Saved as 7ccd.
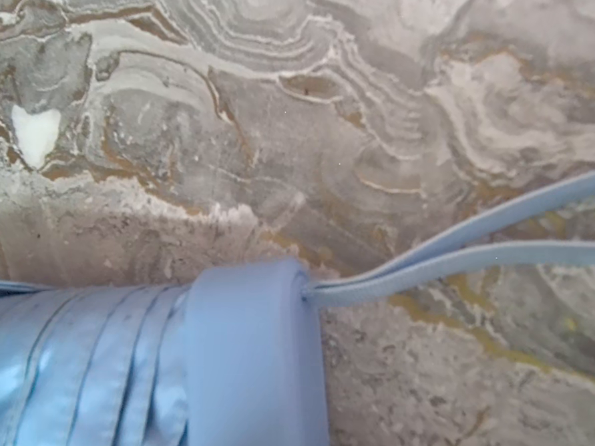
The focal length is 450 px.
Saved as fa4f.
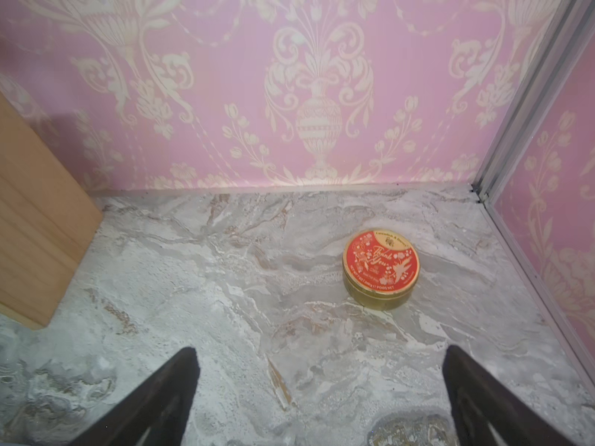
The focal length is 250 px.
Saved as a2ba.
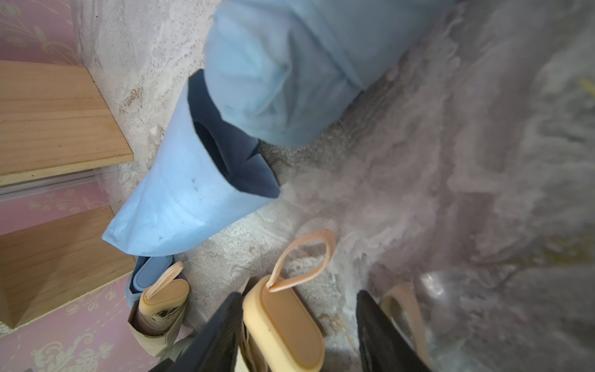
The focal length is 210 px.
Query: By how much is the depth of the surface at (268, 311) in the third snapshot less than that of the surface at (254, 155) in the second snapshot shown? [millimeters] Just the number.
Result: 362
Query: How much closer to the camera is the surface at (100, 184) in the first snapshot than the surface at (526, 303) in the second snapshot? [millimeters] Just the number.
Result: 162
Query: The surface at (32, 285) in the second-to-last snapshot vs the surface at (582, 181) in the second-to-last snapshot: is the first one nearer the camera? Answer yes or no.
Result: no
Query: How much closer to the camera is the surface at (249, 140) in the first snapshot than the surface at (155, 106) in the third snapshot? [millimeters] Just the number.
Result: 90
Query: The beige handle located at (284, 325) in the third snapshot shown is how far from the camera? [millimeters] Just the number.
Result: 119
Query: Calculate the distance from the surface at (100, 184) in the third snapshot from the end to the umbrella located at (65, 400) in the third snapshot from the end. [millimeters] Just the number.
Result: 61
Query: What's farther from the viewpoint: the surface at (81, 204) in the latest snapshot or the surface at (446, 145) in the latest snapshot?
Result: surface at (81, 204) in the latest snapshot
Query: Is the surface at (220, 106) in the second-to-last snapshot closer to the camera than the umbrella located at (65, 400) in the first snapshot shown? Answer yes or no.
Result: no
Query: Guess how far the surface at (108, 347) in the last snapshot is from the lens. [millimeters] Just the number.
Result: 578
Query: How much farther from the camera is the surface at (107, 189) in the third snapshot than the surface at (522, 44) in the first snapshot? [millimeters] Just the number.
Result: 458
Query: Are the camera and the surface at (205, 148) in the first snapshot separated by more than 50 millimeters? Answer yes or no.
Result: yes
